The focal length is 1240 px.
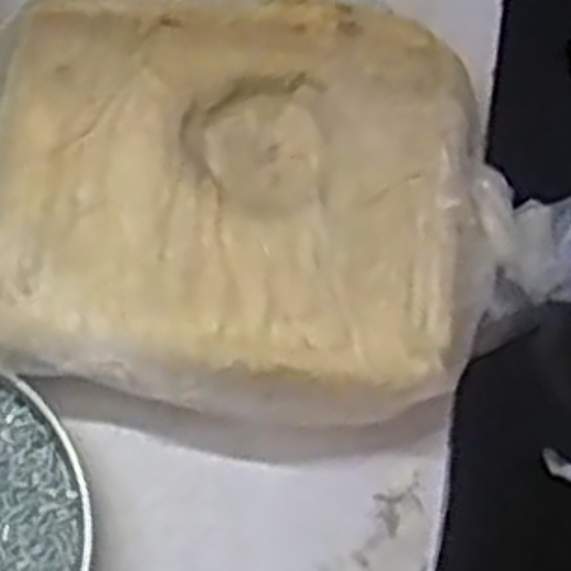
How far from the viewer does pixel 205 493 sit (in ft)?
1.471

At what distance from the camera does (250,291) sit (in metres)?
0.441

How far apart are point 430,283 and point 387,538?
9.0 cm

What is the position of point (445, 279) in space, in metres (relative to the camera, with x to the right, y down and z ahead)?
(0.056, -0.002, 0.442)

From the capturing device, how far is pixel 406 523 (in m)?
0.445

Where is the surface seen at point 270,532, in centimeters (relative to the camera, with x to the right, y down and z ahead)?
(-0.6, 8.7, 44.4)

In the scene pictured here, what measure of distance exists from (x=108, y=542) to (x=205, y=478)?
41 millimetres

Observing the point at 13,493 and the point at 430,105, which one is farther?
the point at 430,105

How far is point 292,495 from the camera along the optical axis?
1.473 ft

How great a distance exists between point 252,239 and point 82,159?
7.2 cm

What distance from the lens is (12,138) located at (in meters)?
0.461

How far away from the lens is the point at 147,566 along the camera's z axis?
0.437 meters

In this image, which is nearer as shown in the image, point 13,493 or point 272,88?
point 13,493

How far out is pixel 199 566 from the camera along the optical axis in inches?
17.26

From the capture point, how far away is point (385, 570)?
44.0cm

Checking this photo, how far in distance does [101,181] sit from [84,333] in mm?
63

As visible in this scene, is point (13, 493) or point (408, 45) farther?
point (408, 45)

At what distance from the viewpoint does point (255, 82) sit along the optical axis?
48.4 centimetres

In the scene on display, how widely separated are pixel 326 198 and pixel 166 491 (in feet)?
0.402

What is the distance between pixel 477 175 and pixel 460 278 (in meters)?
0.049

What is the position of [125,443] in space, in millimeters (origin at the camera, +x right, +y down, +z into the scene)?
(-58, 58, 452)
